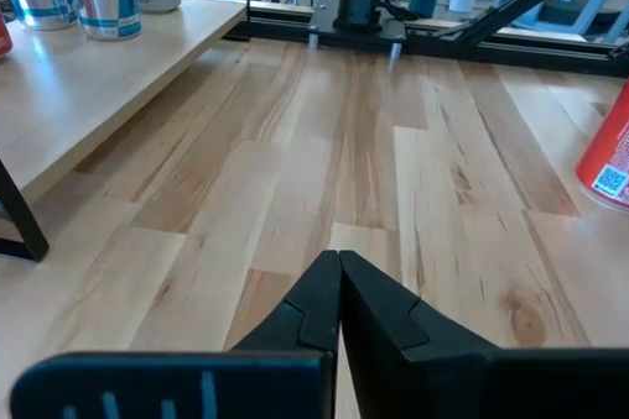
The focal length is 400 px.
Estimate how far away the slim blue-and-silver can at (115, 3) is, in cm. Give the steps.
Real span ≈ 5.0 cm
Endpoints: (79, 9), (135, 1)
Span in the image = √((135 - 79)² + (9 - 1)²) = 57 px
Depth = focal length · real span / span in the image = 400 · 5.0 / 57 = 35.1 cm
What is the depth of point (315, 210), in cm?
27.6
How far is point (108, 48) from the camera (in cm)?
36.3
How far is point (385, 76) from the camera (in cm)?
47.0
